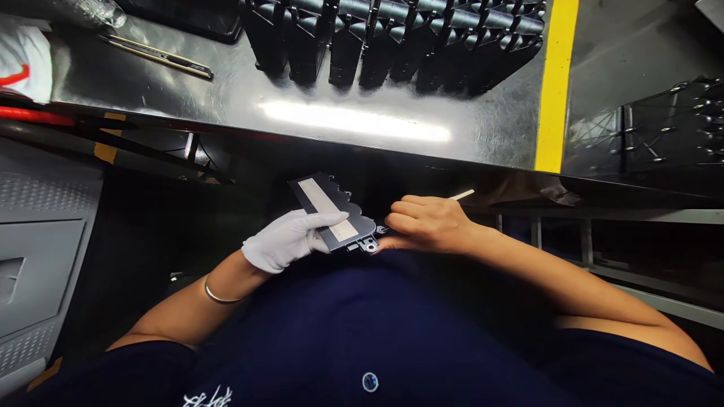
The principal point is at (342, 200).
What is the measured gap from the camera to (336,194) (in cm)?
25.8

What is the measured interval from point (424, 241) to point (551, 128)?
14.25 inches

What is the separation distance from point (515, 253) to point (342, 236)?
0.192 metres

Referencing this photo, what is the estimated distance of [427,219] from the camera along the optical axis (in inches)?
7.15

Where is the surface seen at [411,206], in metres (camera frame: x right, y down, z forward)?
(0.076, 0.009, 0.195)

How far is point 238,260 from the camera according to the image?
20.2cm

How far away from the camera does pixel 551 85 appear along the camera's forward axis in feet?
1.008

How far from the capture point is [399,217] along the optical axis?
7.50 inches

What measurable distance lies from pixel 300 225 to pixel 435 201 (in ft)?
0.501

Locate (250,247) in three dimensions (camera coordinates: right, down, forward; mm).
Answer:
(-99, 66, 190)

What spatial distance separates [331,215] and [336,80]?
255 millimetres

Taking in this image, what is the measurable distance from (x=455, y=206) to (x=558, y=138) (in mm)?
307

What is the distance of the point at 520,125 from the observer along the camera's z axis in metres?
0.296

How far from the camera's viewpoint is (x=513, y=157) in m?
0.293

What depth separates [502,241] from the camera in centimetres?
19.9

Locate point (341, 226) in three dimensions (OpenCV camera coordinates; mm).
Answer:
(-2, 42, 217)

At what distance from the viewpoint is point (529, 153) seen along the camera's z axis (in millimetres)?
297

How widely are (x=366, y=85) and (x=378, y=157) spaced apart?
0.523 m
